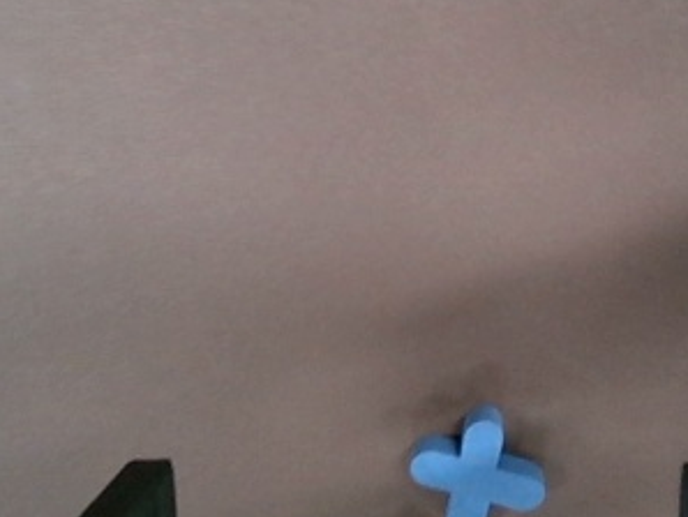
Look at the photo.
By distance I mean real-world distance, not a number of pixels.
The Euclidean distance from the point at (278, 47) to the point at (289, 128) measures 1.7cm.
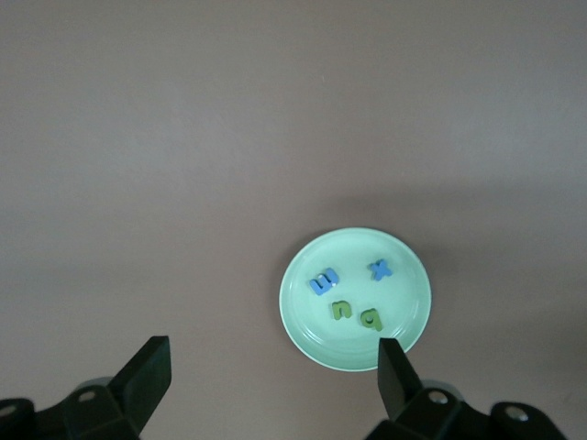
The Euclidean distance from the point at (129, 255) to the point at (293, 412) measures 33.1cm.
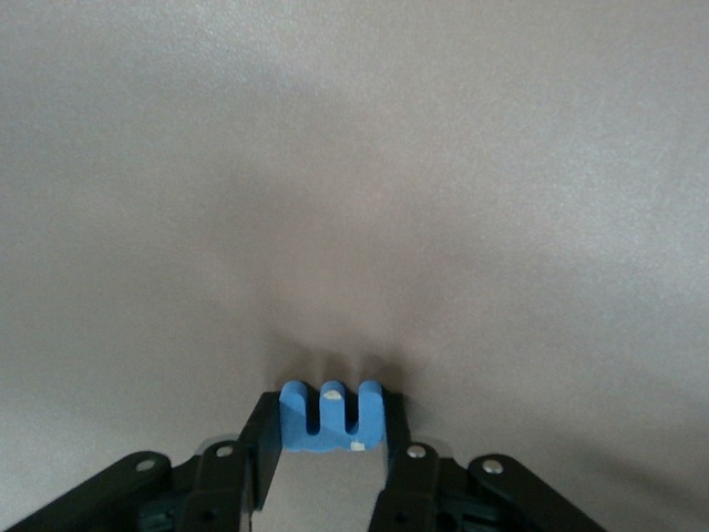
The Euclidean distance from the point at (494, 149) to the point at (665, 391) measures 10.2cm.
